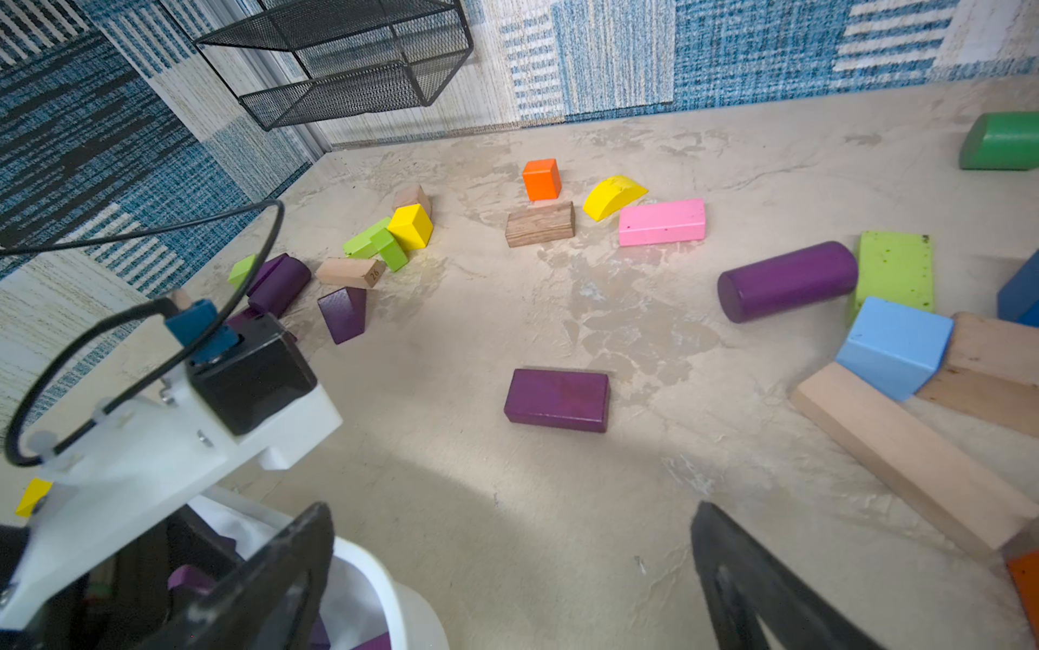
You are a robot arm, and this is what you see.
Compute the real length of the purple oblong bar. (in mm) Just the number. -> 60
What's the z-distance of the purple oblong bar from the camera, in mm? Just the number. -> 214
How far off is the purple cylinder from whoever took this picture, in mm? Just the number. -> 201
